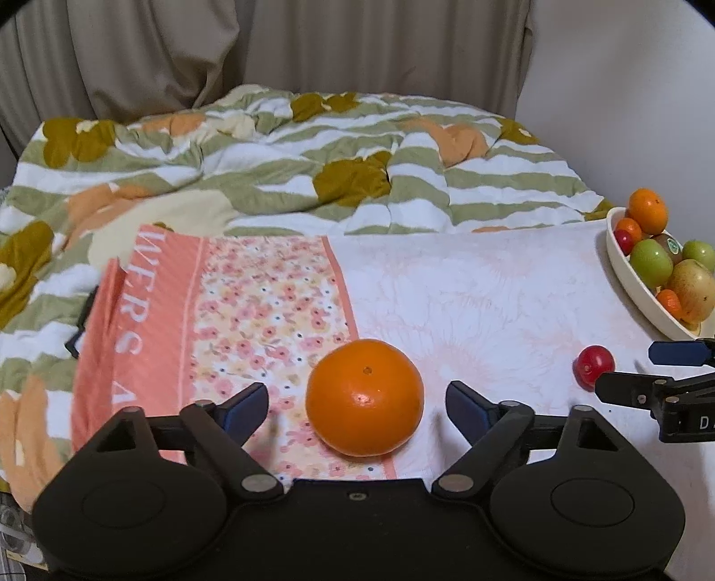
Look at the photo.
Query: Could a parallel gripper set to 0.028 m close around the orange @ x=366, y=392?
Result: no
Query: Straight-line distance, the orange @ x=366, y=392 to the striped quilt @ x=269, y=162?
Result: 0.627 m
